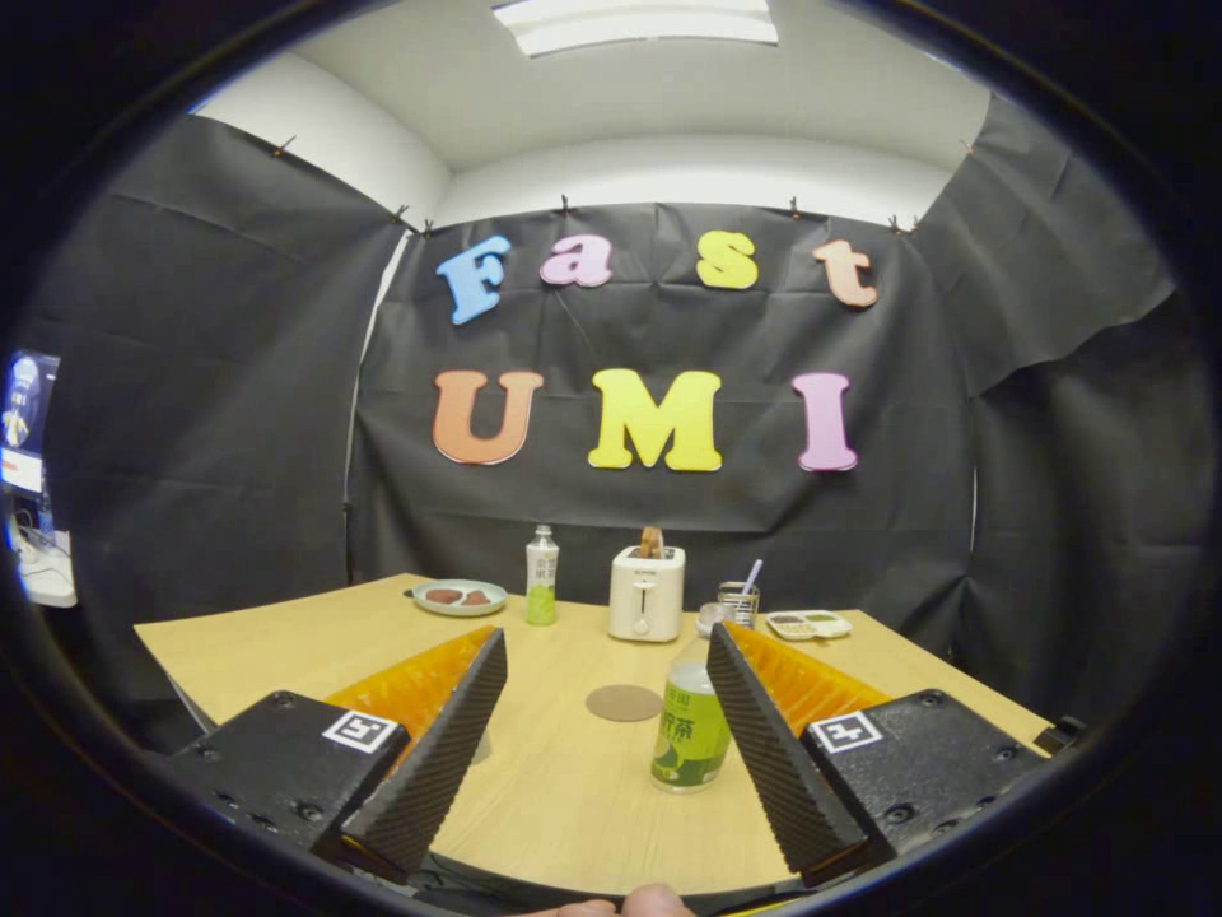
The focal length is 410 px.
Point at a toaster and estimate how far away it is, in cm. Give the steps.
Position in the image: (644, 591)
Endpoints: (609, 590), (682, 595)
Apparent size = sqrt((682 - 609)^2 + (595 - 590)^2) = 73 px
Real size: about 12.3 cm
Depth = focal length * real size / apparent size = 410 * 12.3 / 73 = 69.1 cm
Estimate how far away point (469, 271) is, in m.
1.13
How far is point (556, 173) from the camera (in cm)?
129.3
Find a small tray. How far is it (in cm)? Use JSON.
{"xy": [810, 625], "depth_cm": 63.7}
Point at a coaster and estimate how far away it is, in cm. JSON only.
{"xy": [625, 703], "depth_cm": 41.5}
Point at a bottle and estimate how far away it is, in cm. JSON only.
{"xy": [690, 726], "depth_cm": 22.4}
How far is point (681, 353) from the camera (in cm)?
101.5
